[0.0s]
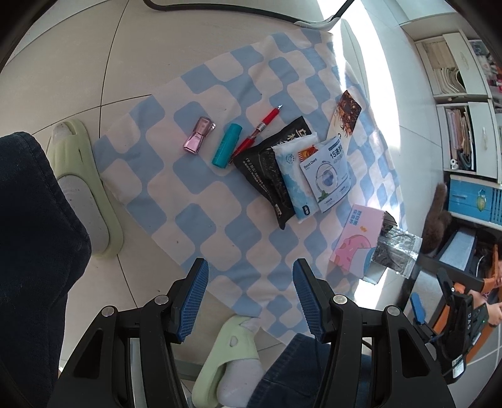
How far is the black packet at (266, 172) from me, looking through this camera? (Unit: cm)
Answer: 29.8 cm
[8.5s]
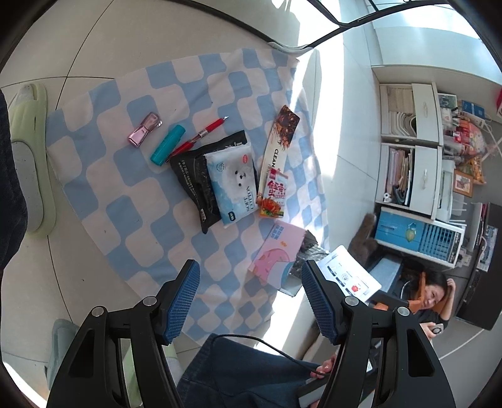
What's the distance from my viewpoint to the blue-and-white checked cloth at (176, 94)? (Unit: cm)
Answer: 25.5 cm
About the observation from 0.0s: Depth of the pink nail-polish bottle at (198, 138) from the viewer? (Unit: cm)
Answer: 25.3 cm
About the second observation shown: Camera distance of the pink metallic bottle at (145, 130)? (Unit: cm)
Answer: 23.0 cm
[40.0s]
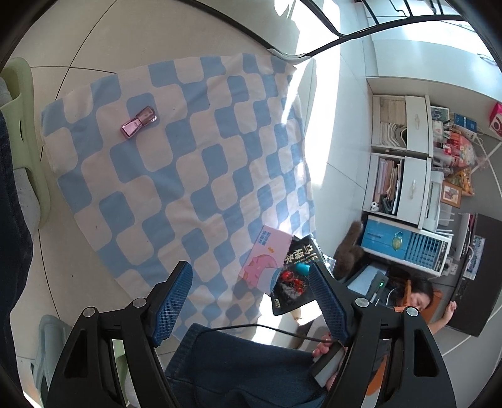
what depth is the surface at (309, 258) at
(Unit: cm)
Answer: 42.4 cm
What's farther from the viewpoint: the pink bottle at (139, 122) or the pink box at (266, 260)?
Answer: the pink box
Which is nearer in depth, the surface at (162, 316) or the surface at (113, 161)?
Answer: the surface at (162, 316)
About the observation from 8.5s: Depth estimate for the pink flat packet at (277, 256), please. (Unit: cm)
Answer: 42.2 cm
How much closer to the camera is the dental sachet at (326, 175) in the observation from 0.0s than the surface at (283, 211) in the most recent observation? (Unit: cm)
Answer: 18.2 cm
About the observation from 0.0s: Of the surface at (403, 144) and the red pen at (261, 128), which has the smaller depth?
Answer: the red pen at (261, 128)
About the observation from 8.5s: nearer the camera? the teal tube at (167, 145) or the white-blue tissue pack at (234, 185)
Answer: the teal tube
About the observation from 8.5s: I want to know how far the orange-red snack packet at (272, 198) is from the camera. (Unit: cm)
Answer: 41.9 cm
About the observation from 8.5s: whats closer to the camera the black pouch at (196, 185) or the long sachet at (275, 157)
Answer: the black pouch
